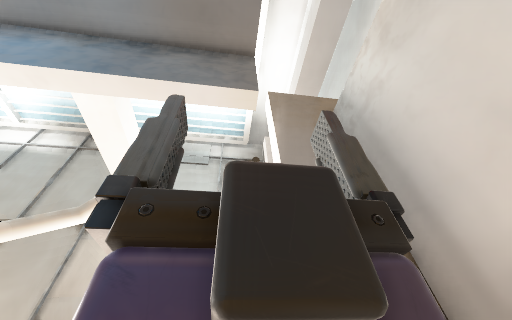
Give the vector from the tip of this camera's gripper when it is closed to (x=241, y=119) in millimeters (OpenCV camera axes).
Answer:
(-177, -470, 2451)

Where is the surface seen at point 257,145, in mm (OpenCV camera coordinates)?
(21, -205, 2991)

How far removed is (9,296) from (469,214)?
2.439m

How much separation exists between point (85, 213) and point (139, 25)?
141.0 cm

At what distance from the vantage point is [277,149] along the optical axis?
18.41 inches

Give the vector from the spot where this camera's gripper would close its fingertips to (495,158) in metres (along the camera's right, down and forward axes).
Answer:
(0.261, 0.028, 0.073)

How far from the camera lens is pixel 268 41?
209.8 centimetres

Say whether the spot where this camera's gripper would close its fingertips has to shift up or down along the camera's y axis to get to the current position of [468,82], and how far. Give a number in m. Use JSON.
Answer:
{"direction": "up", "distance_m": 0.066}

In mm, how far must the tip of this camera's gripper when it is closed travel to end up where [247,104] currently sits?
255

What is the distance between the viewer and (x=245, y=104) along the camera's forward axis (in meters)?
0.398

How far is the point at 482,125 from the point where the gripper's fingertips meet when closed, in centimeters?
27.6

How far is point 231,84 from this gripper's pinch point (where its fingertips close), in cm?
25.7

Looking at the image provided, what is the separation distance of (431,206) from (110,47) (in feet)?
2.073

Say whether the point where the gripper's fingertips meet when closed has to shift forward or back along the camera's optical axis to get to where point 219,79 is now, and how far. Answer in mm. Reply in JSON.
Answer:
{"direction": "forward", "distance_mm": 238}

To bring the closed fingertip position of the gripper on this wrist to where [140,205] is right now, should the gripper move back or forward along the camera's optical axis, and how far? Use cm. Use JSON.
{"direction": "back", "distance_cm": 8.8}

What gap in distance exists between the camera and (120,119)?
1.048 metres

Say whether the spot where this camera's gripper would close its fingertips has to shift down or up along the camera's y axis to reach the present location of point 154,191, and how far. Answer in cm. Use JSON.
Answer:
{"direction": "down", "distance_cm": 4.0}

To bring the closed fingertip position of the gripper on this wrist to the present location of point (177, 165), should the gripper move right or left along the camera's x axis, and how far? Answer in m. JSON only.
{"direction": "left", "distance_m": 0.045}

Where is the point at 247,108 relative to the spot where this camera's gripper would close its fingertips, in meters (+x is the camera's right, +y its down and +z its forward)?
(-0.014, -0.069, 0.249)

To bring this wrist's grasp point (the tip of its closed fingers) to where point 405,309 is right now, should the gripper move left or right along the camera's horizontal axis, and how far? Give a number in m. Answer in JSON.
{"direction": "right", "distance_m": 0.041}
